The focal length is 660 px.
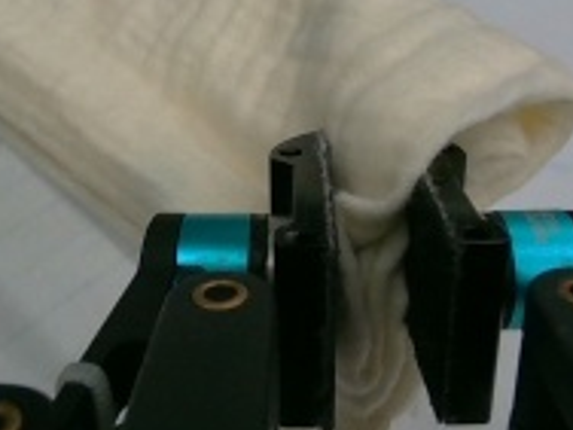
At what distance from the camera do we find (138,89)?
0.121 meters

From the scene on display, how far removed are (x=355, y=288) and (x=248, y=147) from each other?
3.1 centimetres

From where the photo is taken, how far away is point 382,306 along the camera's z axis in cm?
9.6

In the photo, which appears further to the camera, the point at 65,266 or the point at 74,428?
the point at 65,266

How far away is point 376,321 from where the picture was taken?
0.318ft

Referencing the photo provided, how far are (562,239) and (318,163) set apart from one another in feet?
0.108

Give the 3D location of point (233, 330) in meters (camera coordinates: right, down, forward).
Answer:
(-0.005, 0.011, 0.063)

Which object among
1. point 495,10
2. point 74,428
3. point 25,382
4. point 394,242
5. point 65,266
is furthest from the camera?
point 495,10

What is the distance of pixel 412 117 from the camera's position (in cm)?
9.1

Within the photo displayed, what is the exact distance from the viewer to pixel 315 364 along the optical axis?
81mm

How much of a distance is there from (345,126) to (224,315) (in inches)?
1.65

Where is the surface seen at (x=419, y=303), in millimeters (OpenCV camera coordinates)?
(18, 12, 90)

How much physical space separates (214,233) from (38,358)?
14.2cm

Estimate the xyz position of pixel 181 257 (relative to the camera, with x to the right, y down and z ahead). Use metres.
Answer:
(-0.013, 0.005, 0.080)

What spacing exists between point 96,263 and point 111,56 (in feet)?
0.367

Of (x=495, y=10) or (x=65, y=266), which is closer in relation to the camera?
(x=65, y=266)

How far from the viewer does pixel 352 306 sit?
97mm

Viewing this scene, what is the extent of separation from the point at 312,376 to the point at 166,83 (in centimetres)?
6.2

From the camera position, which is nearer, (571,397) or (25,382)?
(571,397)

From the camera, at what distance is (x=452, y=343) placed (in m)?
0.079

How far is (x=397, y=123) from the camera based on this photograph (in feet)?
0.301

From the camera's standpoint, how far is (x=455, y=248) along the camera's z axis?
0.076m

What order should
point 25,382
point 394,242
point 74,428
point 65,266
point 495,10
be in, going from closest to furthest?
point 74,428
point 394,242
point 25,382
point 65,266
point 495,10
